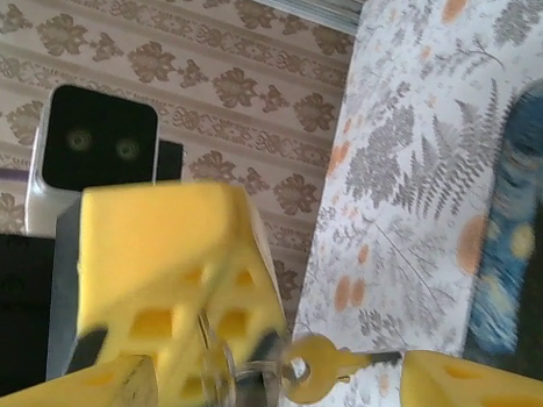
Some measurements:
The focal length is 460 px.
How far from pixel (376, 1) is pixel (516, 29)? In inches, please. approx 14.4 inches
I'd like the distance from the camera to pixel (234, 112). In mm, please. 727 millimetres, roughly.
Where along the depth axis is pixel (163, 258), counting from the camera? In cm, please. Its depth is about 9.3 centimetres.
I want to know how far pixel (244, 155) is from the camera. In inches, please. It's roughly 28.5 inches from the lens.
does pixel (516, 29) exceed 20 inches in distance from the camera no
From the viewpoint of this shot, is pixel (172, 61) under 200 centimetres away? yes
